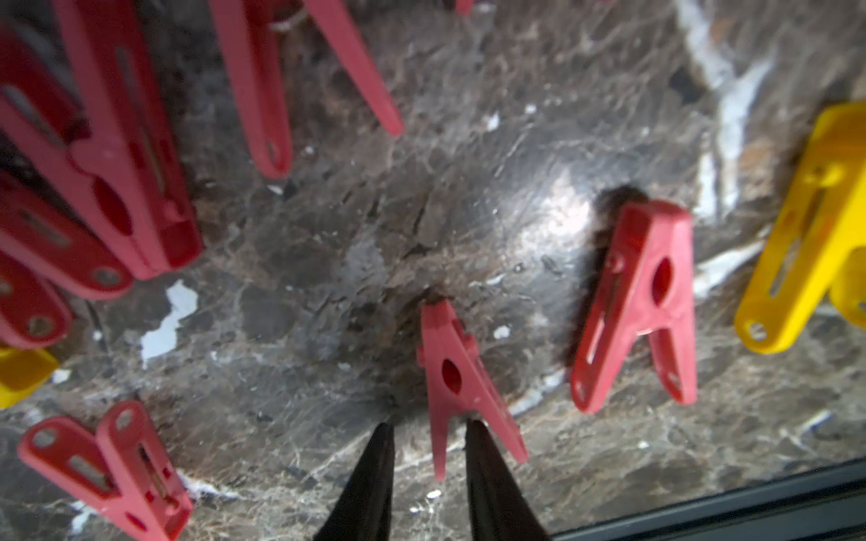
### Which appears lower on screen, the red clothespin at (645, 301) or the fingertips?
the fingertips

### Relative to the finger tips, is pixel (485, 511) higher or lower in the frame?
lower

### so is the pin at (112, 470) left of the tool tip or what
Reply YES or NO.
YES

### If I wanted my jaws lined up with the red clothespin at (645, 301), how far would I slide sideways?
5 cm to the right

